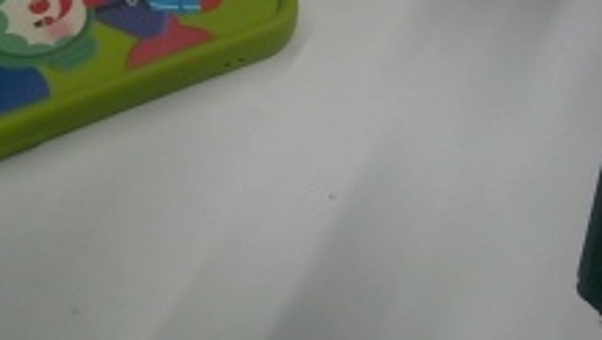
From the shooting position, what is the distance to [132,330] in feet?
0.470

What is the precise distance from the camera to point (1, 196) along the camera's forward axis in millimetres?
151

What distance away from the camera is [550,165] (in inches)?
7.44

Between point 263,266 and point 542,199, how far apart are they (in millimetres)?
84

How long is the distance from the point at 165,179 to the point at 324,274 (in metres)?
0.049

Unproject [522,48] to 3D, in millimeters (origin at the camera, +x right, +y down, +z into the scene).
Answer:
(73, -41, 209)

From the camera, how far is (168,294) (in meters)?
0.149

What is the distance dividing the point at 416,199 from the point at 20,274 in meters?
0.107

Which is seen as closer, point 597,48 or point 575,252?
point 575,252

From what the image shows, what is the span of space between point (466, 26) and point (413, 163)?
0.195 ft

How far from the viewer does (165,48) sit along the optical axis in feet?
0.551

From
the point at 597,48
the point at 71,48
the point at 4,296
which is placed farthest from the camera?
the point at 597,48

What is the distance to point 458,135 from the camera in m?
0.188

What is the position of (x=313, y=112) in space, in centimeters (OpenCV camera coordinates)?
(0.3, -1.7, 18.1)

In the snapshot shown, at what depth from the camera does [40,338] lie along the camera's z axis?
5.43 inches

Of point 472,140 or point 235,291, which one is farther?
point 472,140

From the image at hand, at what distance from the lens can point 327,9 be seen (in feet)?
0.659

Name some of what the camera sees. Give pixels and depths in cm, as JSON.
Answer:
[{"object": "green phone case", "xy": [12, 32], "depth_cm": 16.1}]
